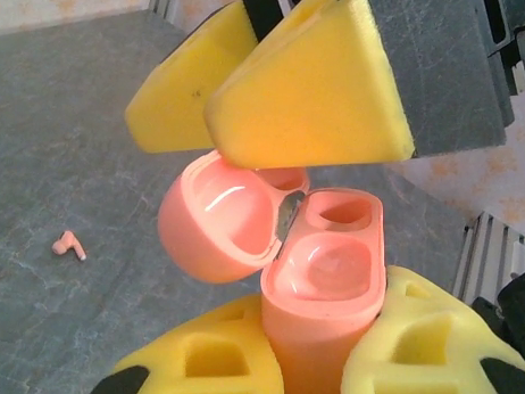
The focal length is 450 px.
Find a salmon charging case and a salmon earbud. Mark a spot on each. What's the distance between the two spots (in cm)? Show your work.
Salmon charging case: at (323, 292), depth ≈ 7.8 cm
Salmon earbud: at (66, 247), depth ≈ 41.5 cm
Gap in the image plane ≈ 24.1 cm
Depth gap = 41.5 - 7.8 = 33.7 cm
Straight-line distance = √(gap in the image plane² + depth gap²) = √(24.1² + 33.7²) = 41.4 cm
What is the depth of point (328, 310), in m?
0.069
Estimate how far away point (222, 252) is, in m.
0.069
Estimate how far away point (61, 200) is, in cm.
45.9
